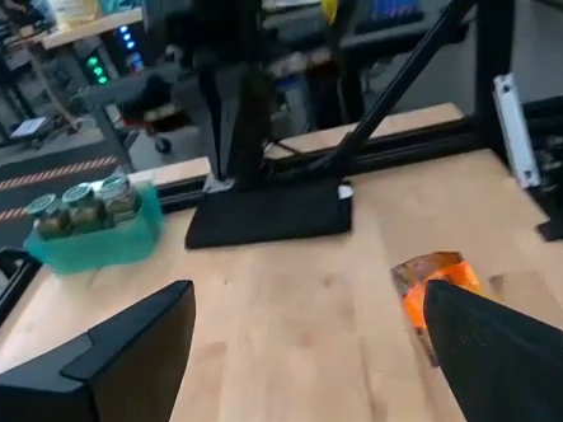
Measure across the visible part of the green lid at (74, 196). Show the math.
Actual size ≈ 4.4 cm
Edges: (62, 201), (92, 189)
Apparent size = √((92 − 62)² + (201 − 189)²) = 32 px
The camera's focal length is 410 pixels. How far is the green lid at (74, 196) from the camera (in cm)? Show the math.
Depth = focal length × actual size / apparent size = 410 × 4.4 / 32 = 56.4 cm
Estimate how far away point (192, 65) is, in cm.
31.7
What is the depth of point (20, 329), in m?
0.557
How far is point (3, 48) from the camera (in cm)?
402.5
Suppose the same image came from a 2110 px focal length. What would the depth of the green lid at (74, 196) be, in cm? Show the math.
Depth = focal length × actual size / apparent size = 2110 × 4.4 / 32 = 290.1 cm
